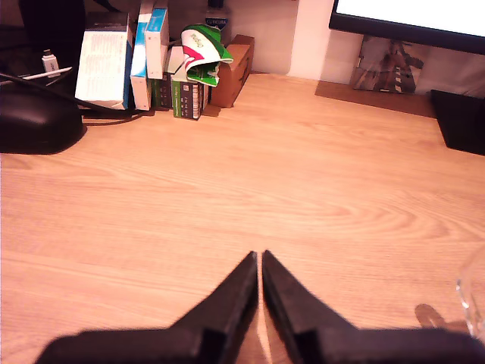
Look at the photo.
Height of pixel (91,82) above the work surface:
4.0cm
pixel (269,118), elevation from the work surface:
0.0cm
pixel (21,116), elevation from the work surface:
3.6cm
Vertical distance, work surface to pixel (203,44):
7.7cm
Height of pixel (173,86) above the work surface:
3.9cm
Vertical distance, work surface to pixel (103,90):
3.5cm
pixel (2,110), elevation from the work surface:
4.0cm
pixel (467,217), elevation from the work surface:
0.0cm
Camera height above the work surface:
20.9cm
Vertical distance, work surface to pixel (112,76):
4.5cm
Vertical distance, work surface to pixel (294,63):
1.9cm
